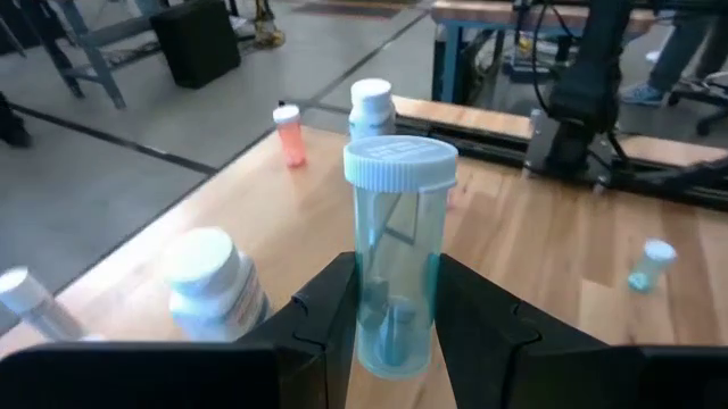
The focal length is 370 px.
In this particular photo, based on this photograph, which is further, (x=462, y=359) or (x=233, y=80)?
(x=233, y=80)

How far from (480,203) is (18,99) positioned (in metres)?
4.067

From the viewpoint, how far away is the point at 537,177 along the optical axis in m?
0.598

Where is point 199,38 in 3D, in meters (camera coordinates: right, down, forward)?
(-1.297, -1.320, 2.843)

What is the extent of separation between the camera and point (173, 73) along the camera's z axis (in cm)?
299.2

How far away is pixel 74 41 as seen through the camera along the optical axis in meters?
2.629

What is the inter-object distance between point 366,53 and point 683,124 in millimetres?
2403

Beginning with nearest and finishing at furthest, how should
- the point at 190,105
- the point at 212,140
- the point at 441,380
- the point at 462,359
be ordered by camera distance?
the point at 462,359, the point at 441,380, the point at 212,140, the point at 190,105

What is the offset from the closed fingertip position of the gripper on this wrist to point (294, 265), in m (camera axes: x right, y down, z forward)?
(-0.069, 0.028, 0.189)

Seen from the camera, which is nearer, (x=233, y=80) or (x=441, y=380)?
(x=441, y=380)

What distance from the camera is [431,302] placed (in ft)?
0.334

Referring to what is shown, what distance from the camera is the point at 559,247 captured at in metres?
0.485

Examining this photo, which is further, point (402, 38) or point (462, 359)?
point (402, 38)

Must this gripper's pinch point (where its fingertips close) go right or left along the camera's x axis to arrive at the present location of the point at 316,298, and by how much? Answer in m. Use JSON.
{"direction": "left", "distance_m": 0.020}

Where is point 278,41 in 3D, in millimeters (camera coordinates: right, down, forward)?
(-883, -1664, 3669)

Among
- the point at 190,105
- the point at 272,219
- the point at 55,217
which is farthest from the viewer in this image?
the point at 190,105

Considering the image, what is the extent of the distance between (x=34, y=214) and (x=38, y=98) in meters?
1.814

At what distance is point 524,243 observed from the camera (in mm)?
494

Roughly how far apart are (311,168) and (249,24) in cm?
406.3

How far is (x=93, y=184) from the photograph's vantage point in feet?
6.812

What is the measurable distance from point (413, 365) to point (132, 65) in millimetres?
4249

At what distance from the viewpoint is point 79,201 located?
1.965 m

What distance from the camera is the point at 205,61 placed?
2952 millimetres

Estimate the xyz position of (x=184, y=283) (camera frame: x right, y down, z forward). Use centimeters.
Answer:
(-9.6, 4.0, 19.3)

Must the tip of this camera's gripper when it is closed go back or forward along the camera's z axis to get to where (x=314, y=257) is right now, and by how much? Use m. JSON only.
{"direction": "forward", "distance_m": 0.194}

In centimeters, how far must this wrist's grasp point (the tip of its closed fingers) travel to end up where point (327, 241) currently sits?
21.2

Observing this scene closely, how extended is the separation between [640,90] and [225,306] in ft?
9.581
